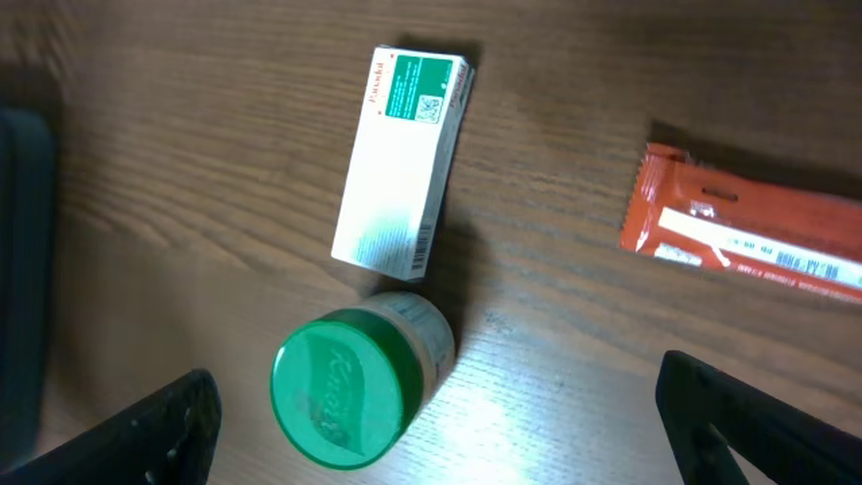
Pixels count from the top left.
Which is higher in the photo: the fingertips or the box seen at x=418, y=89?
The box seen at x=418, y=89 is higher in the photo.
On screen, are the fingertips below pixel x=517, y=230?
Yes.
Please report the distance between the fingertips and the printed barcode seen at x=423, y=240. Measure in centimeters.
The fingertips are 14.7 cm from the printed barcode seen at x=423, y=240.
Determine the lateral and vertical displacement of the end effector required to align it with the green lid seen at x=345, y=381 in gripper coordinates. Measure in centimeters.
To center the green lid seen at x=345, y=381 on the tool axis, the gripper moves 3.5 cm to the left and 5.9 cm down.
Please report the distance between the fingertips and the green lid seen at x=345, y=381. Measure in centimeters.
The fingertips are 9.8 cm from the green lid seen at x=345, y=381.
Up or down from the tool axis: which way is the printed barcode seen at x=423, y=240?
In gripper coordinates, pointing straight at the printed barcode seen at x=423, y=240 requires the gripper to move down.
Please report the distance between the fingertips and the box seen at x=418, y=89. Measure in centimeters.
The fingertips are 17.5 cm from the box seen at x=418, y=89.
